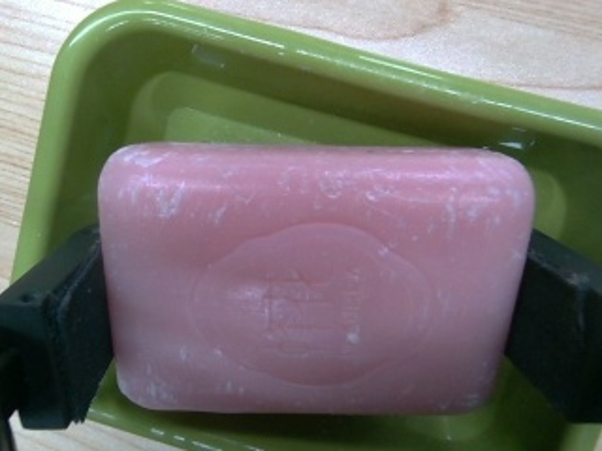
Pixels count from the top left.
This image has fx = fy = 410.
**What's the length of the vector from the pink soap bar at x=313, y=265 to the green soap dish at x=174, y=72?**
6.2cm.

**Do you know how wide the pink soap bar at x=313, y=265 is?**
4.7cm.

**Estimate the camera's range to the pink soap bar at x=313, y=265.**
6.6cm.

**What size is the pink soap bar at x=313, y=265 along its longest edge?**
7.0cm.

